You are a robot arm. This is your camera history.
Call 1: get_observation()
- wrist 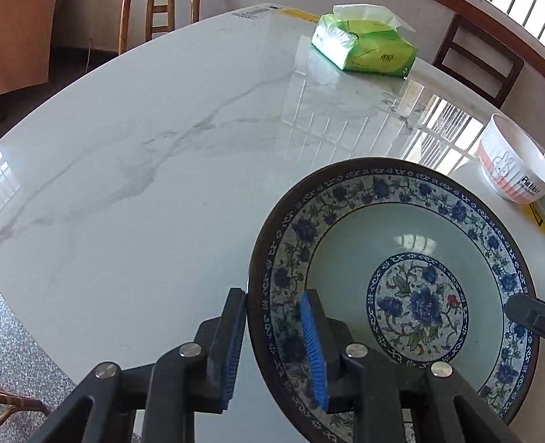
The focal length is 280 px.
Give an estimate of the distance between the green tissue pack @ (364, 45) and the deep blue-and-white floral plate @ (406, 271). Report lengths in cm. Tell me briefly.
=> About 29.2 cm.
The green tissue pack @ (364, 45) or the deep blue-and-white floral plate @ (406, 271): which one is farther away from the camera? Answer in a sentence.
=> The green tissue pack is farther.
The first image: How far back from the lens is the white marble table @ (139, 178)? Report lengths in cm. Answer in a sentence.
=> It's about 17.8 cm away.
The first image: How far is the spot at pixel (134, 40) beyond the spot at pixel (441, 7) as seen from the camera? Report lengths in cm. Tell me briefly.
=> by 53.1 cm
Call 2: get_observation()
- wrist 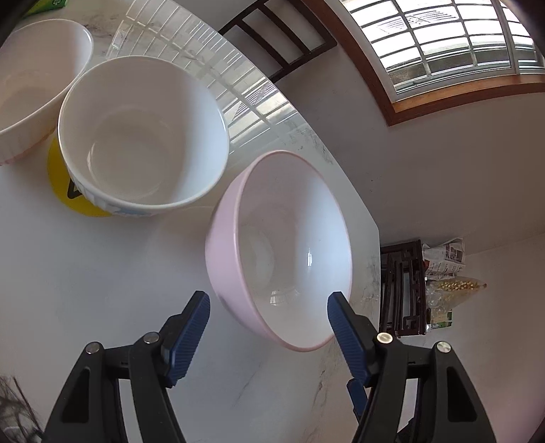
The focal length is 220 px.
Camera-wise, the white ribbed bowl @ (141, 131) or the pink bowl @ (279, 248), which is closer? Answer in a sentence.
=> The white ribbed bowl sits closer.
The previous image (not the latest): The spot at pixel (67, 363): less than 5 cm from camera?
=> no
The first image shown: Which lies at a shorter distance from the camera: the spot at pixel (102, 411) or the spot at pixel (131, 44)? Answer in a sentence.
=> The spot at pixel (102, 411) is closer.
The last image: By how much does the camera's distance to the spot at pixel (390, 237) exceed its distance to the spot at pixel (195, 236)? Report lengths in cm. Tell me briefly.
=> Around 164.3 cm, I think.
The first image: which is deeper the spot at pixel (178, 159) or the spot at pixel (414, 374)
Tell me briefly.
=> The spot at pixel (178, 159), I'd say.
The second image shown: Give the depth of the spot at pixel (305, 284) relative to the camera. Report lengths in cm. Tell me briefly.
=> 20.1 cm.
